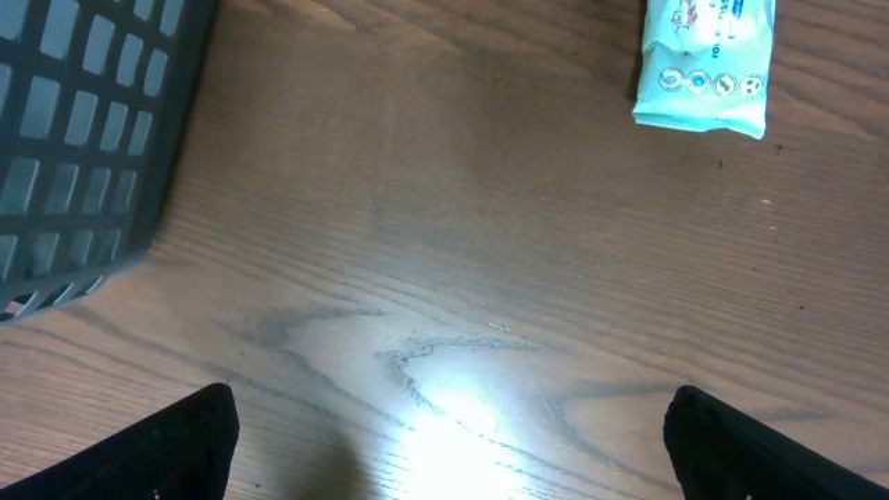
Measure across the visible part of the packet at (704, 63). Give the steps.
Real span ≈ 6.8 cm
Edges: (644, 58), (768, 69)
Apparent span = √((768 − 644)² + (69 − 58)²) = 124 px
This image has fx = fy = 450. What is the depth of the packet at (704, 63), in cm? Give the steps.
Depth = focal length × real span / apparent span = 450 × 6.8 / 124 = 24.7 cm
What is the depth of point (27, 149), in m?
0.193
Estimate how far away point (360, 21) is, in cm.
30.1
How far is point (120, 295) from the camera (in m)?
0.317
